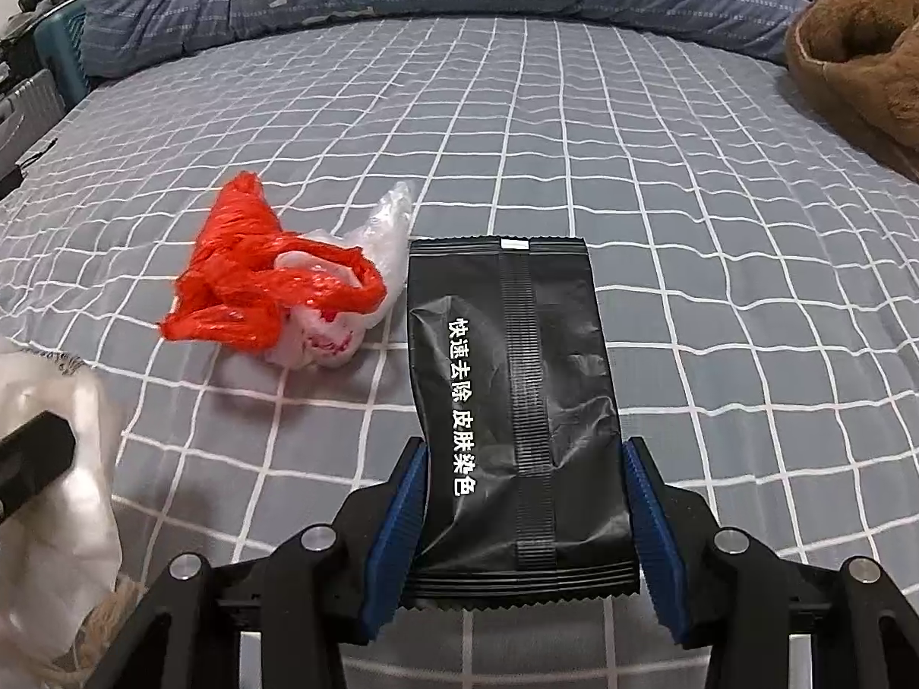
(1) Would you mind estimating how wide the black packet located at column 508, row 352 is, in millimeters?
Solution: 53 mm
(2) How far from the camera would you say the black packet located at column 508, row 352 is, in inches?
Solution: 5.2 in
